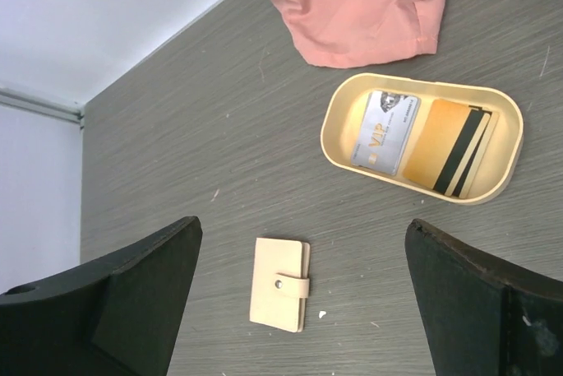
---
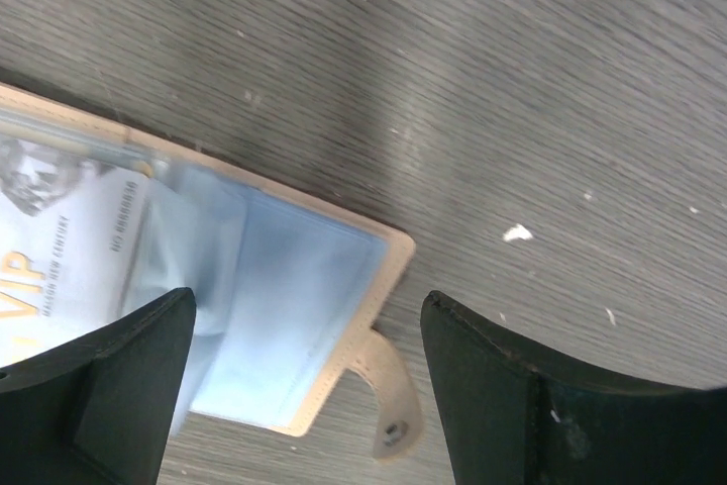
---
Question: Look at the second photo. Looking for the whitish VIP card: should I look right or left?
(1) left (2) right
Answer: (1)

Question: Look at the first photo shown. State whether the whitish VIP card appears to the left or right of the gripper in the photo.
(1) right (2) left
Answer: (1)

